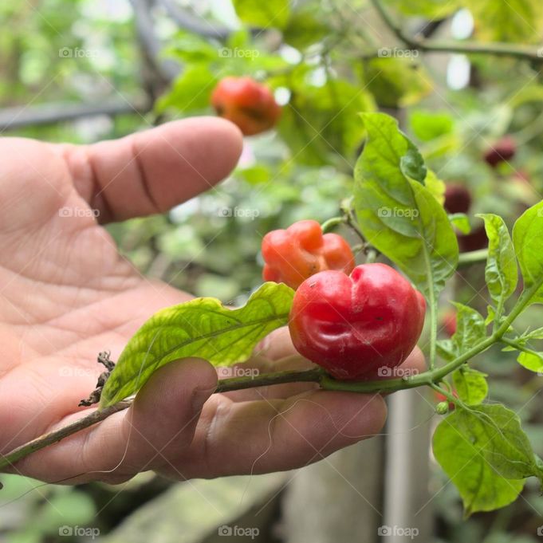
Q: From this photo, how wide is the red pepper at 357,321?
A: roughly 3.8 cm
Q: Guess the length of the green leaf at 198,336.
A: It's 5.6 cm long.
